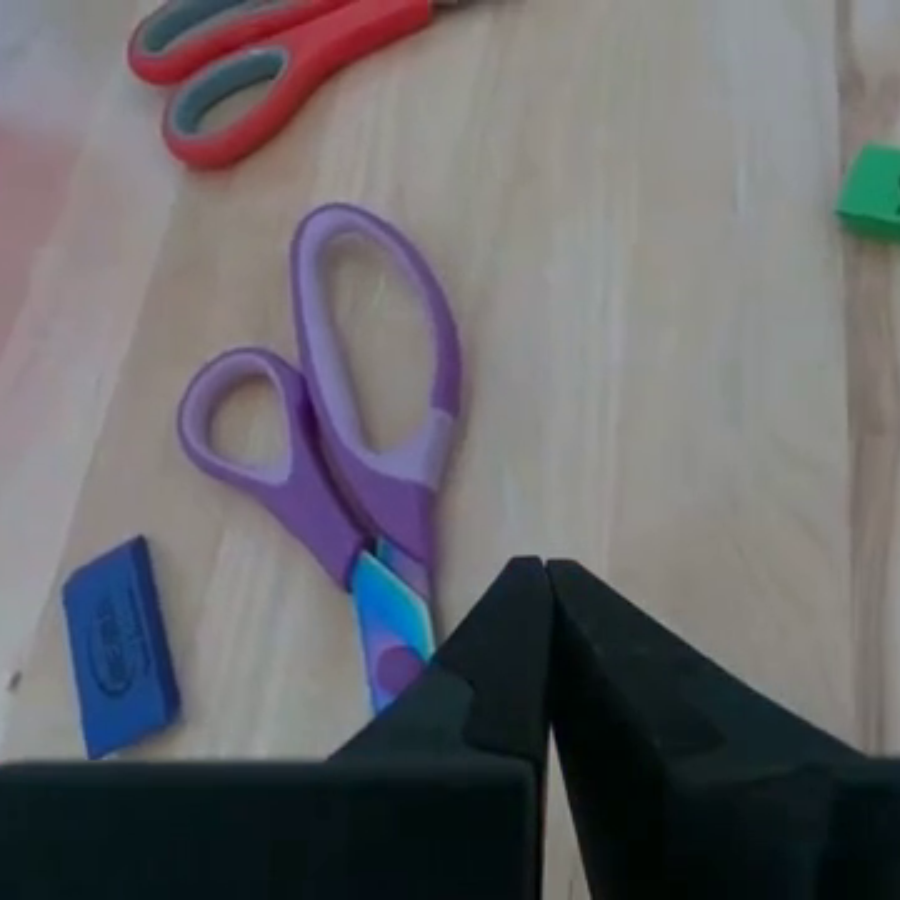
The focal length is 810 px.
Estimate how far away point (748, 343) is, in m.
0.17
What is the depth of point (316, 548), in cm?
17.7
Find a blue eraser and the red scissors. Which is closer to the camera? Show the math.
Blue eraser: at (126, 678), depth ≈ 18.1 cm
Red scissors: at (221, 46), depth ≈ 25.5 cm
Comparison: 18.1 < 25.5
Closer to the camera: blue eraser
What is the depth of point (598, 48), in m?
0.22
